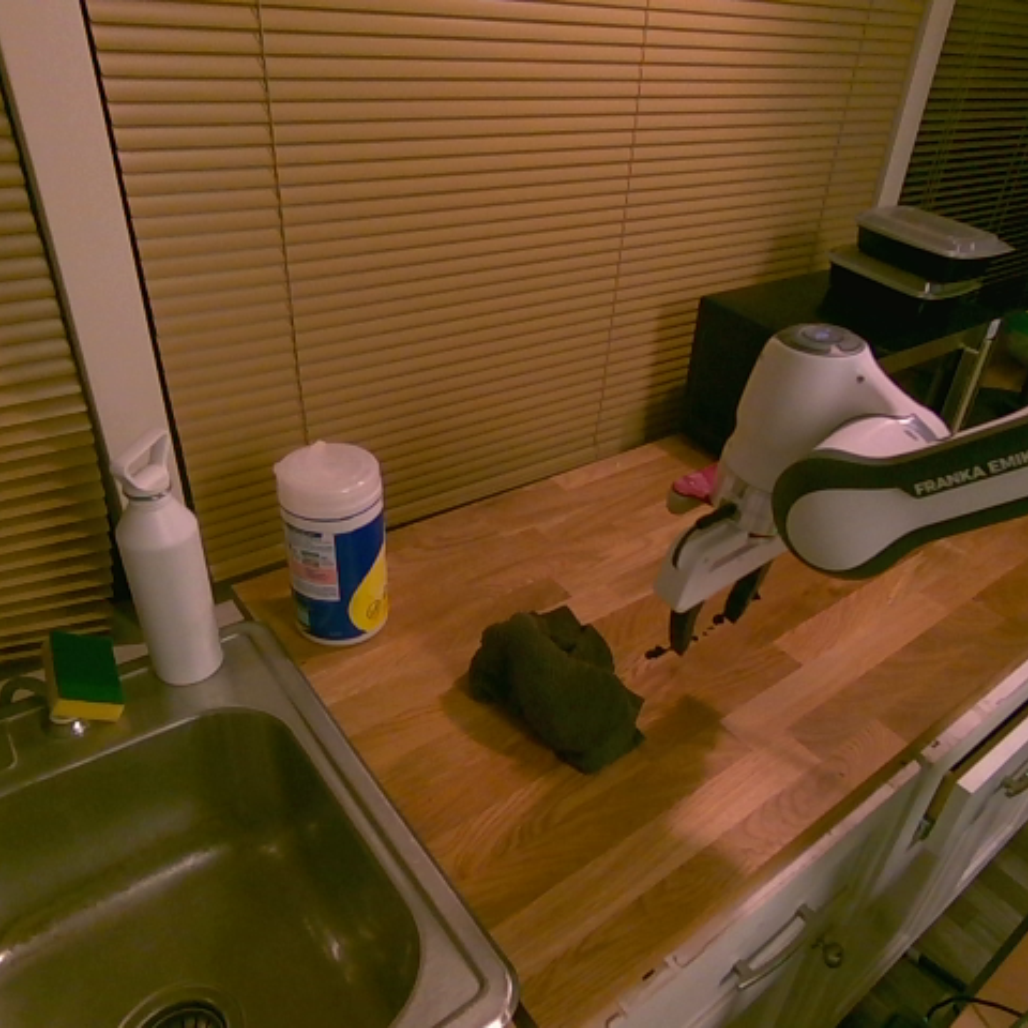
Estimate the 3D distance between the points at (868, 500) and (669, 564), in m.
0.22
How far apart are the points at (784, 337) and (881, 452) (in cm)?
13.1
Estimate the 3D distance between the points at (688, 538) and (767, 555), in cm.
13.7
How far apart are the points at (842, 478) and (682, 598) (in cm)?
21.3
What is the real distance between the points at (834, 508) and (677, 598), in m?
0.20
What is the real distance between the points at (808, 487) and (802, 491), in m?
0.006
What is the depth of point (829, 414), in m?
0.67
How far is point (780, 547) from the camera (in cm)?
83.7
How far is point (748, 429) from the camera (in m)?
0.71
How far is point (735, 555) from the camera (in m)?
0.78
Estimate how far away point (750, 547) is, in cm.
79.3
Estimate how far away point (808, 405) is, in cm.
66.9
